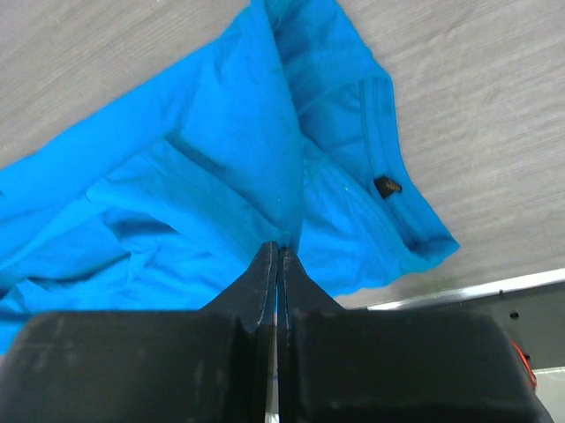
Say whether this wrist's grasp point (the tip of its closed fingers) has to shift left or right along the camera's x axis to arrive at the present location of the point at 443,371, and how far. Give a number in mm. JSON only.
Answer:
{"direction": "right", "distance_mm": 17}

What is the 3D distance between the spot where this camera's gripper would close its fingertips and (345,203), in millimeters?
117

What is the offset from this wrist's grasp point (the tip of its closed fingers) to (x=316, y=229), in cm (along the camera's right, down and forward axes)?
(2.8, -0.3, 12.3)

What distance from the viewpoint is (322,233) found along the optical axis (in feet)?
0.894

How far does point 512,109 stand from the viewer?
22.2 cm

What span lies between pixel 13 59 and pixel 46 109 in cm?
4.7

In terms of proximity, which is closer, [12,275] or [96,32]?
[96,32]

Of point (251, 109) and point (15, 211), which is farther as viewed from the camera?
point (15, 211)

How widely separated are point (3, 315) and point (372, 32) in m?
0.483

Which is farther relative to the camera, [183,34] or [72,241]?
[72,241]

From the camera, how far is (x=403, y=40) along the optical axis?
224 mm

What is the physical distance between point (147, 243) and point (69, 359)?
299mm

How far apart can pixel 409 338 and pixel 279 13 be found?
245mm

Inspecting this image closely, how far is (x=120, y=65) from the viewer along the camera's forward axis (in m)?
0.277

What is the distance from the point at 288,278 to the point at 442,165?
19.0 cm

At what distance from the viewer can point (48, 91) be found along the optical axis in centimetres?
30.1

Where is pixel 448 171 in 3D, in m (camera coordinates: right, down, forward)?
(0.117, -0.028, 0.245)

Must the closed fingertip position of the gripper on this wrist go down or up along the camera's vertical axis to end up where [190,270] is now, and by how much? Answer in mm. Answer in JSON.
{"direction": "down", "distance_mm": 38}

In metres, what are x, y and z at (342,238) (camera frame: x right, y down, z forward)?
(0.046, 0.021, 0.271)

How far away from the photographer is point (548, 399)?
0.927ft

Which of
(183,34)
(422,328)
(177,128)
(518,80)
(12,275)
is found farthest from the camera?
(12,275)

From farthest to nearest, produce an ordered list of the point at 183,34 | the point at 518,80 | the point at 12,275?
the point at 12,275
the point at 183,34
the point at 518,80

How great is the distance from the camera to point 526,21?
0.672 ft

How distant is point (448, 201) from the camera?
25.2 cm

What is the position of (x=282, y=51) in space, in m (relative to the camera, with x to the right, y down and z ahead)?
(-0.001, -0.110, 0.238)

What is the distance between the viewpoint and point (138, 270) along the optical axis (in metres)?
0.327

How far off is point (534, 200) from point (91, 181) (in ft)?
1.187
